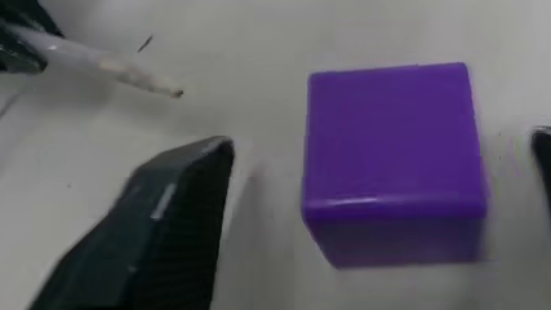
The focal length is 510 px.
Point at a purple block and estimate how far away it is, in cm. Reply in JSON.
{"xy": [394, 160], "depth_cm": 8.3}
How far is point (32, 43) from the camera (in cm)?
11.7
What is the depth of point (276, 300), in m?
0.097
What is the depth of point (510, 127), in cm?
10.7
